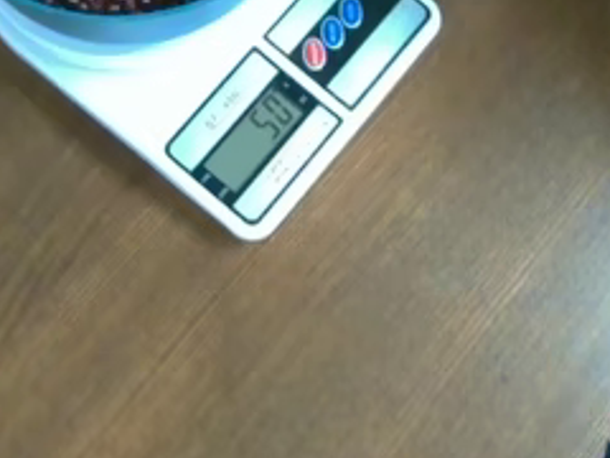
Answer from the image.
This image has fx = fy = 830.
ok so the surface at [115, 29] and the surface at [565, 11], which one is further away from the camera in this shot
the surface at [565, 11]
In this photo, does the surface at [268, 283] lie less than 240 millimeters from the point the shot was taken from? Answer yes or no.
no
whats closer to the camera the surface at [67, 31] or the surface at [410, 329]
the surface at [67, 31]
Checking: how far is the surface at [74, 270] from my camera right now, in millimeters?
383 millimeters
